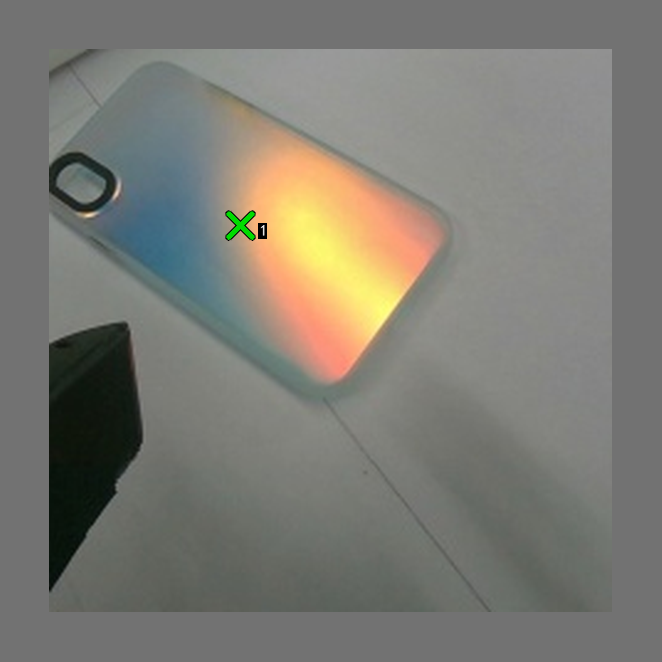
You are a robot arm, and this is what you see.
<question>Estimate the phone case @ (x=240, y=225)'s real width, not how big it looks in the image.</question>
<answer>about 7.3 centimeters</answer>
